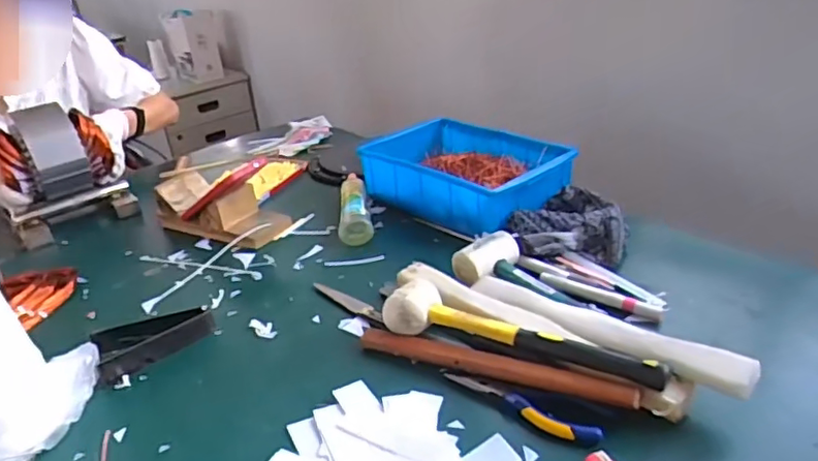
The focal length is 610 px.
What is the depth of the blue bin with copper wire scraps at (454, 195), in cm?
94.4
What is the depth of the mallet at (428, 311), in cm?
59.8
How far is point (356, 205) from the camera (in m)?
0.926
